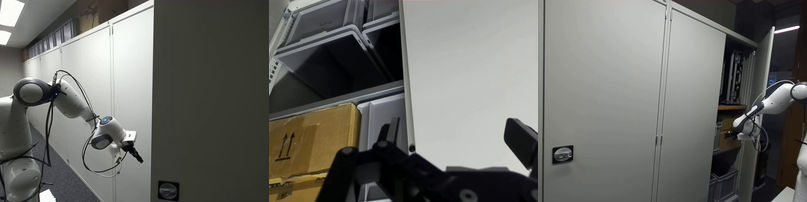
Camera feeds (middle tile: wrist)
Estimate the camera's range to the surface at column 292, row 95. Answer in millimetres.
922 mm
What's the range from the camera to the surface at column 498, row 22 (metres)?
0.489 m
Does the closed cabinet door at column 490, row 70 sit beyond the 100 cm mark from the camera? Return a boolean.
False
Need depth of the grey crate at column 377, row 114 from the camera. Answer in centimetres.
54.9 cm
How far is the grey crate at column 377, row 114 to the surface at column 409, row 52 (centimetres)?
19.8 cm
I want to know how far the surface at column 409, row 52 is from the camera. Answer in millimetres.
538 mm
